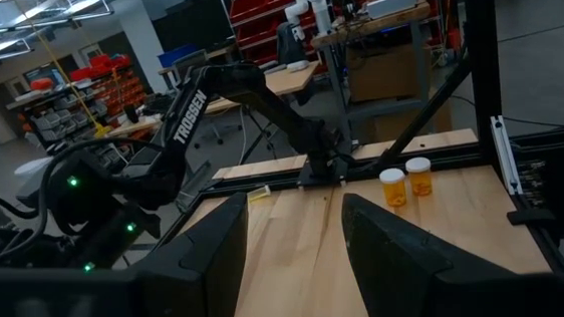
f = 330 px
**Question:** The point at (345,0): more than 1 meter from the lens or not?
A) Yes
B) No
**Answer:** A

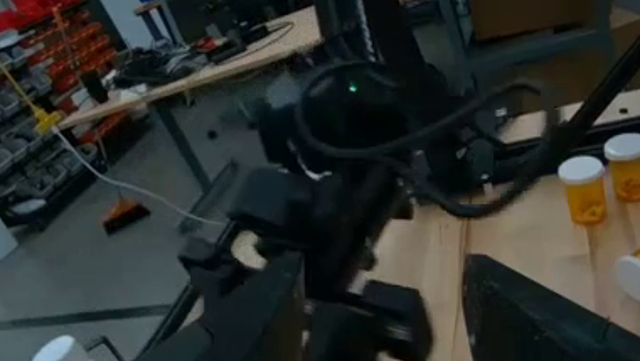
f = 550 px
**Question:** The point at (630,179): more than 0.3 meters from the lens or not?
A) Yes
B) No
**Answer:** A

